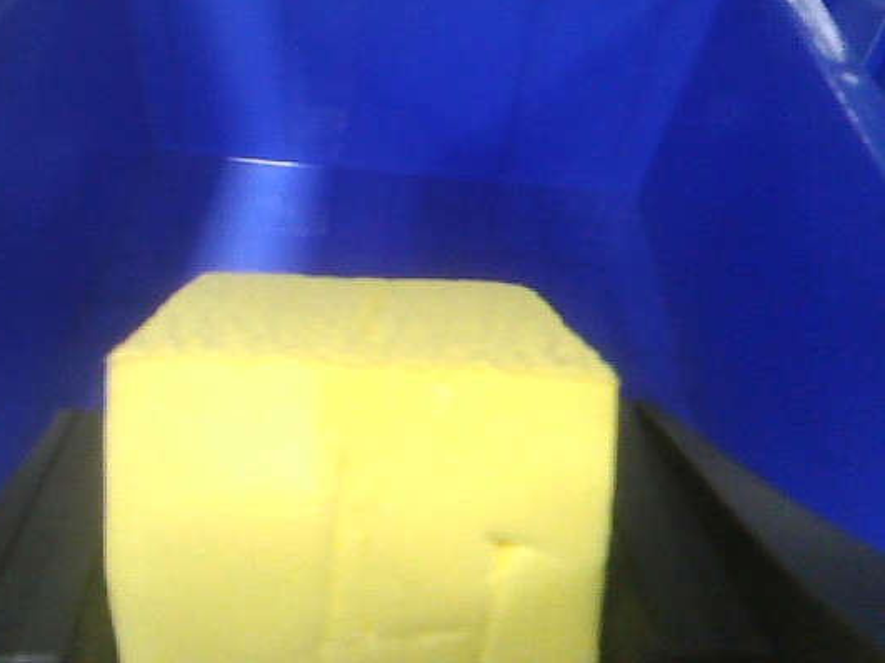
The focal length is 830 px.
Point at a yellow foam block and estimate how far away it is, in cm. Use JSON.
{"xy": [360, 470], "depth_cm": 7.9}
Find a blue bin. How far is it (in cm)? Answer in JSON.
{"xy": [602, 112], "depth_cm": 48.8}
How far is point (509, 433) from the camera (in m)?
0.081
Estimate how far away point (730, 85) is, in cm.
40.8
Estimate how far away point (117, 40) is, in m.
0.445
